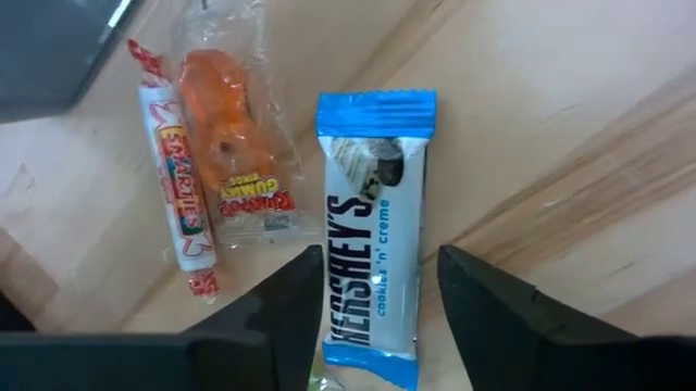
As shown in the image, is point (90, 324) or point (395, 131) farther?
point (90, 324)

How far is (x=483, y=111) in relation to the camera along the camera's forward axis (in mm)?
93

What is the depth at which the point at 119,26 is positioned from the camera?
4.38 inches

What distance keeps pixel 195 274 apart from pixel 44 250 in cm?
8.3

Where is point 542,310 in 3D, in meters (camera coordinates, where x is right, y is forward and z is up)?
(0.036, 0.066, -0.021)

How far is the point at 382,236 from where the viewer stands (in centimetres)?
10.1

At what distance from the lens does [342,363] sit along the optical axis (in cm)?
12.0

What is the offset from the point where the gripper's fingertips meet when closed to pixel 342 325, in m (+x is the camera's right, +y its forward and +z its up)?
(-0.013, 0.005, -0.022)

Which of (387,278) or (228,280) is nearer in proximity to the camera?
(387,278)

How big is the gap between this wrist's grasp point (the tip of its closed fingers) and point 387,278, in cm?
0.7

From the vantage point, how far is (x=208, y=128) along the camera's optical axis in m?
0.109

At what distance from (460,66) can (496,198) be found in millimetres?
37

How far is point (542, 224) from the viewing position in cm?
9.7

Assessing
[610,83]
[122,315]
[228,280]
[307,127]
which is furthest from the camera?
[122,315]

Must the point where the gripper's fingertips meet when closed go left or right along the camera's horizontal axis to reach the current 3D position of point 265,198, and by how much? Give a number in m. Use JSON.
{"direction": "left", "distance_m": 0.037}

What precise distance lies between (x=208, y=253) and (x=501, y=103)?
10.5 centimetres

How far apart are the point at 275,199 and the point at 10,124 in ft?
0.378

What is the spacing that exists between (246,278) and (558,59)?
117 mm

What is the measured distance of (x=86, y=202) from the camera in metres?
0.138

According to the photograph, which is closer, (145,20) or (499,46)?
(499,46)

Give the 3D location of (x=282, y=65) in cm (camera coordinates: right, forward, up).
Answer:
(-2.0, 10.4, 3.9)

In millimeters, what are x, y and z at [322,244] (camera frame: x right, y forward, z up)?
(-9, 117, -15)

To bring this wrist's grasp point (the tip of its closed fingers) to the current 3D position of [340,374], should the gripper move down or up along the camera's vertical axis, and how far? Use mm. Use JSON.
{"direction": "down", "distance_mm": 46}

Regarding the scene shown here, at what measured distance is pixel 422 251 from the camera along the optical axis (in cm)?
10.8

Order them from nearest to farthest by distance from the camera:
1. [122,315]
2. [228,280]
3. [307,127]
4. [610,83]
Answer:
[610,83], [307,127], [228,280], [122,315]

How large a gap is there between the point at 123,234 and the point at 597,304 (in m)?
0.165

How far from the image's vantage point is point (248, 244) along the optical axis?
0.407ft
